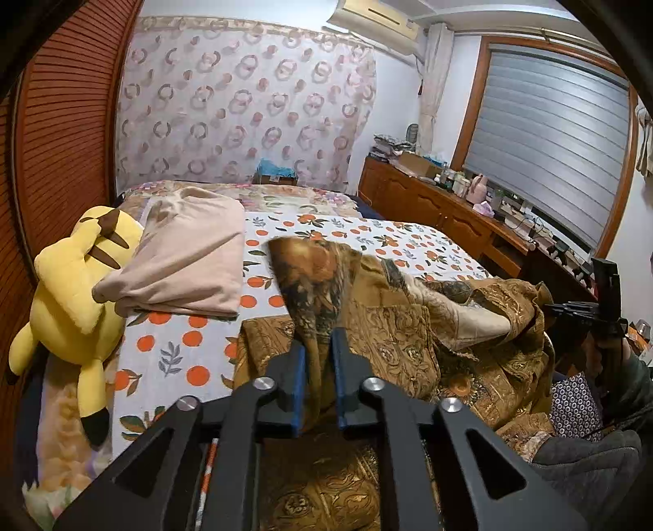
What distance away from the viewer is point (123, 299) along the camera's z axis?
0.700 feet

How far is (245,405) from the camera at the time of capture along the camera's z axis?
0.066m

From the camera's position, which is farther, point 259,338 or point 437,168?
point 437,168

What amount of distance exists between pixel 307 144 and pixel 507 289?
2.150 m

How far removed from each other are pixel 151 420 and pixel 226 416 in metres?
0.153

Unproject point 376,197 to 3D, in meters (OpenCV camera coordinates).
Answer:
(0.525, -0.709, 2.230)

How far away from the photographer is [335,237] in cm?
46.8

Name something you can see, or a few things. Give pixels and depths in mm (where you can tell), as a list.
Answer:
- yellow plush toy [78,282]
- wooden cabinet [449,208]: 1516 mm
- folded pink garment [184,261]: 259 mm

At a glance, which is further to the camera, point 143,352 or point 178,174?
point 178,174

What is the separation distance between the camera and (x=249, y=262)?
346mm

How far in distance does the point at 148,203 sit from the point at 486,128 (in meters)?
2.413

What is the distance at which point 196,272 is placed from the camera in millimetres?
260

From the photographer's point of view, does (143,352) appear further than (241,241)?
No

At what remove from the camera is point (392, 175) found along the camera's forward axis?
2.007 m

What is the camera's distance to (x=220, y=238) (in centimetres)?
30.6

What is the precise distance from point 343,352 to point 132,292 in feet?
0.783

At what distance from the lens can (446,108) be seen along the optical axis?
1743 mm

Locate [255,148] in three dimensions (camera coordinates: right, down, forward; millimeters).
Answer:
(-534, -1044, 1870)
